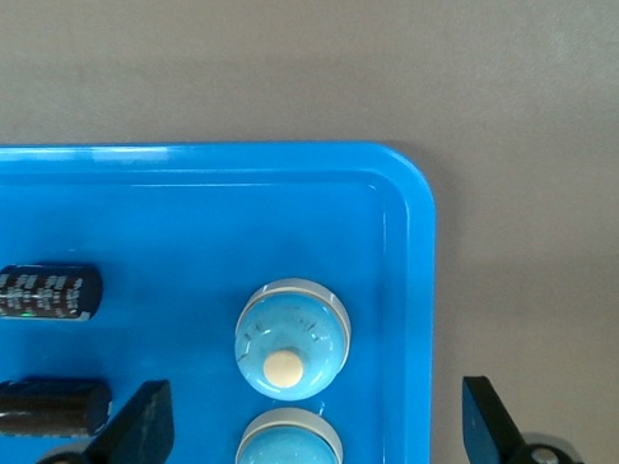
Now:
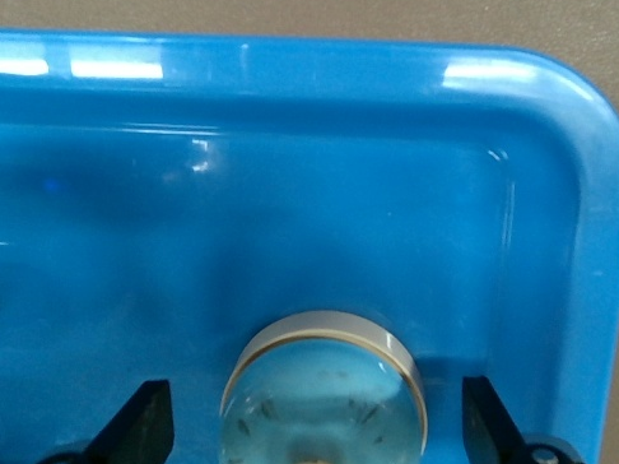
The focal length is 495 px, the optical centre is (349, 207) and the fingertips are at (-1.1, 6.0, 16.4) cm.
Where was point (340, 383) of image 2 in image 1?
[295, 312]
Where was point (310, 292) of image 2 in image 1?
[280, 268]
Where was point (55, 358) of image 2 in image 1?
[140, 315]
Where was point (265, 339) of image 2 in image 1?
[257, 295]
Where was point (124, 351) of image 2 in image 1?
[179, 308]
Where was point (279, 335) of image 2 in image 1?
[265, 292]
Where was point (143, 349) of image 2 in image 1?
[189, 307]
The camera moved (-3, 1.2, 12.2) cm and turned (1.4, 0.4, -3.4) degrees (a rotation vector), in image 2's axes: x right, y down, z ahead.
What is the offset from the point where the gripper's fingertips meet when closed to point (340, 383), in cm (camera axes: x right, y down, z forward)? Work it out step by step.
Match in image 1: (295, 312)
Lens distortion: small
With the camera's turn undone = (295, 312) rotated by (-1.4, -0.4, 3.4) degrees = (285, 321)
Shift in y = 321 − 383 = -62 px
Pixels from centre = 321 − 207 = 114 px
Depth = (focal length × move down − pixels from centre × move ahead) ÷ shift = (495 × 1.2 − 114 × 12.2) ÷ (-62) = (594 − 1390.8) ÷ (-62) = -796.8 ÷ (-62) = 12.9 cm
Right of the camera = (x − centre x) × depth ÷ focal length = (340 − 349) × 12.9 ÷ 495 = -0.2 cm
Down from the camera = (y − centre y) × depth ÷ focal length = (383 − 207) × 12.9 ÷ 495 = 4.6 cm
From the fingertips = (right, down, depth) − fingertips = (-0.2, 4.6, 12.9) − (-1.1, 6.0, 16.4) = (0.9, -1.4, -3.5) cm
If I closed now, would that point be between the fingertips? maybe
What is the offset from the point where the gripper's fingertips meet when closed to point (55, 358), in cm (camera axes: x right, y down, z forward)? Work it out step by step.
Match in image 1: (140, 315)
Lens distortion: small
With the camera's turn undone = (140, 315) rotated by (-1.4, -0.4, 3.4) degrees = (128, 315)
Shift in x = 128 − 55 = 73 px
Pixels from centre = 128 − 349 = -221 px
Depth = (focal length × move right − pixels from centre × move ahead) ÷ shift = (495 × (-3) − (-221) × 12.2) ÷ 73 = (-1485 − (-2696.2)) ÷ 73 = 1211.2 ÷ 73 = 16.6 cm
Right of the camera ≈ -10.0 cm
Down from the camera ≈ 5.2 cm
From the fingertips = (right, down, depth) − fingertips = (-10.0, 5.2, 16.6) − (-1.1, 6.0, 16.4) = (-8.9, -0.8, 0.2) cm
If I closed now, would that point be between the fingertips? no
